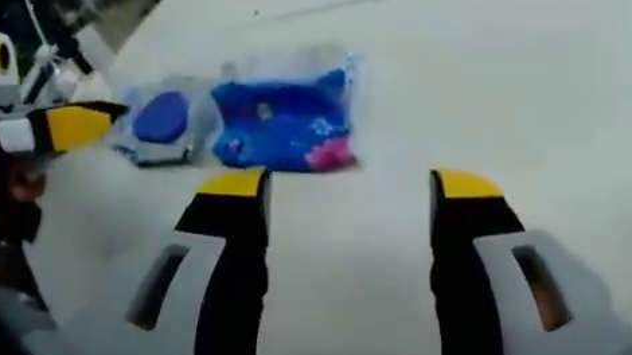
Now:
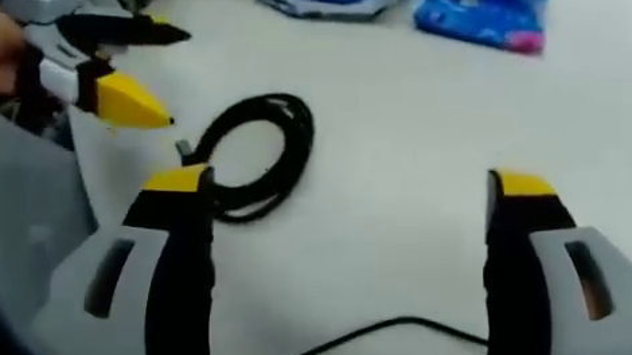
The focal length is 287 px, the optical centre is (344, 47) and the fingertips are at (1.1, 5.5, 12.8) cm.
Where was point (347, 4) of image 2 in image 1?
[171, 143]
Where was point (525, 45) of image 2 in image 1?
[328, 160]
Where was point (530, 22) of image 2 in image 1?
[333, 123]
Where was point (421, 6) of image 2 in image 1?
[221, 135]
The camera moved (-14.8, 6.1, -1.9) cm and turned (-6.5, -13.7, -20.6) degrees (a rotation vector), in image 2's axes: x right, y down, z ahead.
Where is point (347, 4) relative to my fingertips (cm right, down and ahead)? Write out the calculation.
Match in image 1: (171, 143)
Lens distortion: too large to triangulate
Estimated depth ≈ 32.8 cm
Right of the camera = (x − centre x) × depth ÷ focal length = (347 − 344) × 32.8 ÷ 287 = 0.3 cm
Down from the camera = (y − centre y) × depth ÷ focal length = (4 − 47) × 32.8 ÷ 287 = -4.9 cm
From the fingertips = (right, down, depth) − fingertips = (0.3, -4.9, 32.8) − (1.1, 5.5, 12.8) = (-0.8, -10.4, 20.0) cm
Would closing now pinch that exact spot? no
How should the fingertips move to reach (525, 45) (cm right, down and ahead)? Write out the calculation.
Match in image 1: (328, 160)
Lens distortion: too large to triangulate
Estimated depth ≈ 21.8 cm
Right of the camera ≈ 16.0 cm
Down from the camera ≈ -0.2 cm
From the fingertips = (right, down, depth) − fingertips = (16.0, -0.2, 21.8) − (1.1, 5.5, 12.8) = (14.9, -5.7, 9.0) cm
Would closing now pinch that exact spot? no
